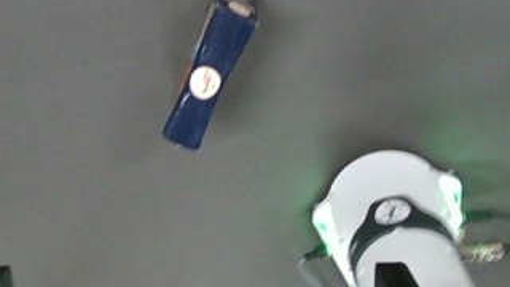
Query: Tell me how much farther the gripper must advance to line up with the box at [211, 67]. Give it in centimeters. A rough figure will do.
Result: approx. 45cm
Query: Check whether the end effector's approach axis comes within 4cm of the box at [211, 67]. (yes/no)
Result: yes
